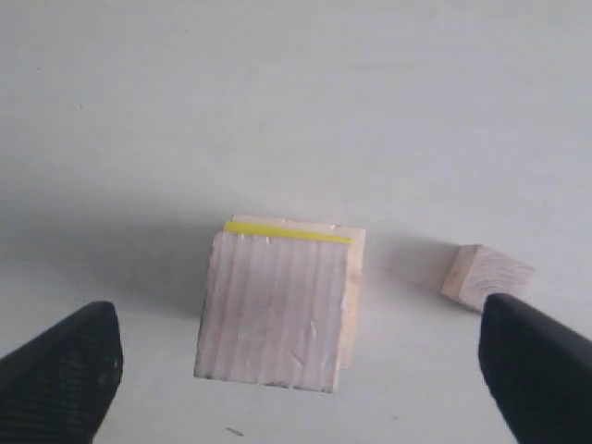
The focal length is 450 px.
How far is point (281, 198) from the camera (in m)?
0.35
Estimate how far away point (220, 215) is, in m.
0.35
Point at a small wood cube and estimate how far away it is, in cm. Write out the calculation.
Pixel: (482, 272)
Edge pixels: (474, 309), (500, 254)
Size in the image = sqrt((500 - 474)**2 + (309 - 254)**2) = 61 px
Real size ~ 4.0 cm
Distance from the camera = focal length * real size / size in the image = 450 * 4.0 / 61 = 29.5 cm
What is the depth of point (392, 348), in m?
0.34
